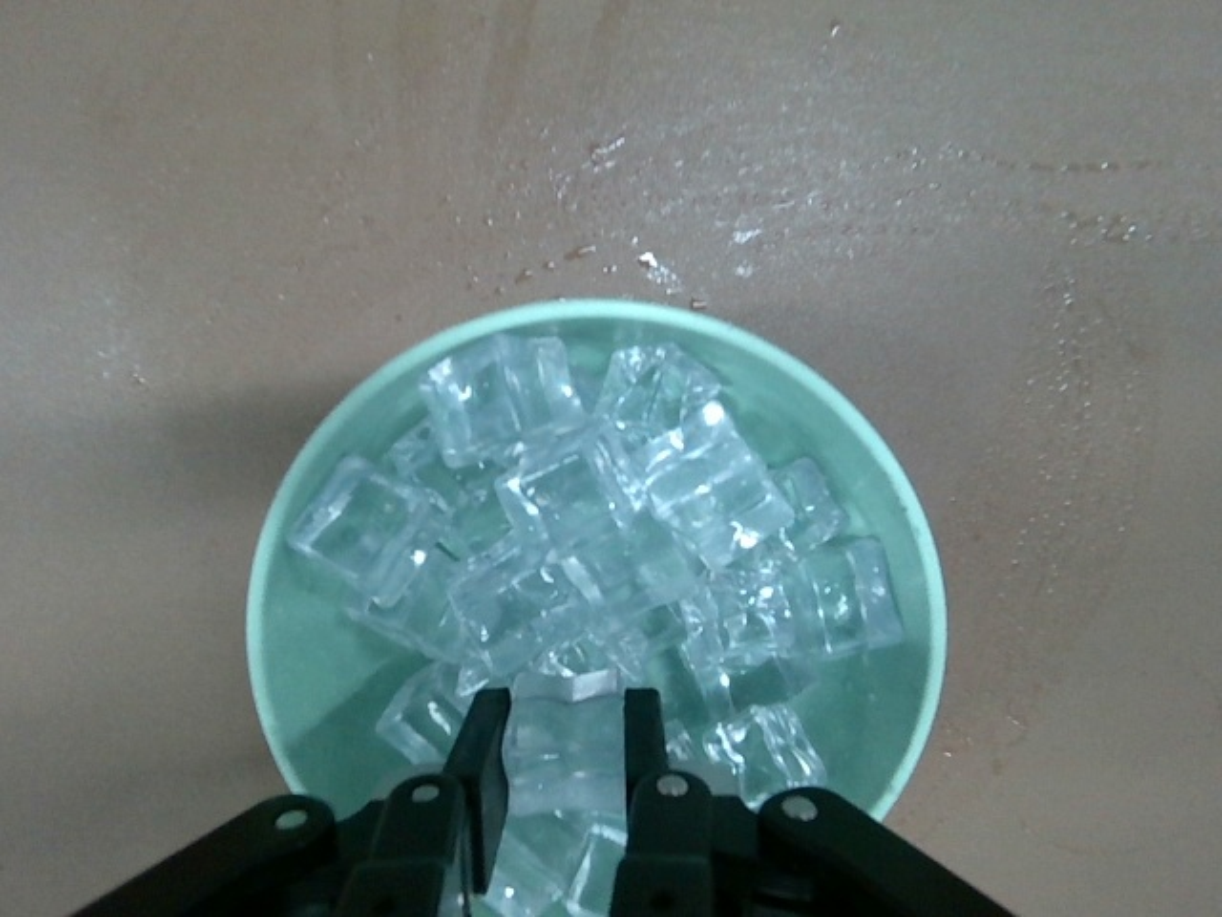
Input: Looking at the picture, what's the actual width of the ice at <711, 488> in centimeters?
Output: 2.3 cm
Input: how far between the green bowl at <325, 677> and the ice at <711, 488>
Give it in centimeters.
Output: 8.9 cm
Input: distance camera the green bowl at <325, 677>
Give it in centimeters.
Output: 15.2 cm
Input: Tell me how far into the scene the ice at <711, 488> sits, measured from the camera. Give it in centimeters.
Output: 14.6 cm
